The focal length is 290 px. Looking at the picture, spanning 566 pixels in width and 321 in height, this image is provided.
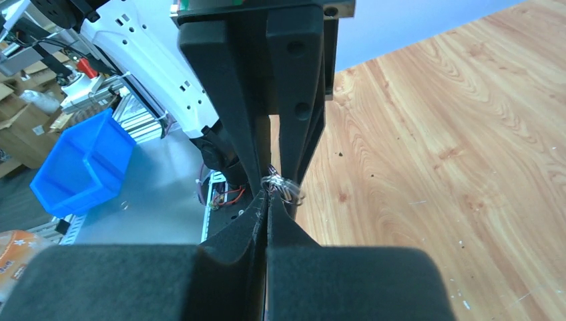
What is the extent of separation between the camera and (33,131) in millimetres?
2857

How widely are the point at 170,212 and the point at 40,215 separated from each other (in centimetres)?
240.1

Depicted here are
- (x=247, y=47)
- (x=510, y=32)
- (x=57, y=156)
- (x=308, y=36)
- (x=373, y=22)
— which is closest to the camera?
(x=308, y=36)

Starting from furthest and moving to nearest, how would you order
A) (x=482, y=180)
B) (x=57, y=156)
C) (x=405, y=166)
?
(x=57, y=156) → (x=405, y=166) → (x=482, y=180)

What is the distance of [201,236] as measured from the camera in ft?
1.626

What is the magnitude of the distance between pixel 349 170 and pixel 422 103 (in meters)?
0.185

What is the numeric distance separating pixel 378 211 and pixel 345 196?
0.055 metres

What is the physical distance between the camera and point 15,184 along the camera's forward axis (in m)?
2.844

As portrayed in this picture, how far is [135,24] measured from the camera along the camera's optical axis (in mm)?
366

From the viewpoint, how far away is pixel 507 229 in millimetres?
331

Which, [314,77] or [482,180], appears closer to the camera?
[314,77]

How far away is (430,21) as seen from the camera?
0.657m

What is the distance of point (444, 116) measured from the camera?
0.471 m

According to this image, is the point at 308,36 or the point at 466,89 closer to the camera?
the point at 308,36

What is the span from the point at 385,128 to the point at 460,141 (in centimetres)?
11.7

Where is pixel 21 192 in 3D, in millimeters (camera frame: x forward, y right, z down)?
(2671, -2435, 313)

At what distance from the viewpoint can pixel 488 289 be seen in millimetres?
300

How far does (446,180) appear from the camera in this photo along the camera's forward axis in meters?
0.397

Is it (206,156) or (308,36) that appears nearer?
(308,36)

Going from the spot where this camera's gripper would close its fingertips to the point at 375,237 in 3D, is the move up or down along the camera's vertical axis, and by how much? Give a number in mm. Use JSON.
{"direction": "down", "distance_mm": 86}

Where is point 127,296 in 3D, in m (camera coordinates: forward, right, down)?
(0.030, -0.016, 0.014)

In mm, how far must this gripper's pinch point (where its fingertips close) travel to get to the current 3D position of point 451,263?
290

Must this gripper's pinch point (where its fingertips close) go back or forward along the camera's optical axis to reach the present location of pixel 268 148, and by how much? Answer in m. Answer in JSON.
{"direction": "forward", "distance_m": 0.035}

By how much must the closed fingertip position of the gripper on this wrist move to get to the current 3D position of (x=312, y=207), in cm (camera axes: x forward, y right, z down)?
(30.3, 5.6, 5.7)

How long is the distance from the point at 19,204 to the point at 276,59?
3343 millimetres

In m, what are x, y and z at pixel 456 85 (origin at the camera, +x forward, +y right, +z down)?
(0.506, 0.313, -0.130)

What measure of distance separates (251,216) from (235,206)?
1.367 feet
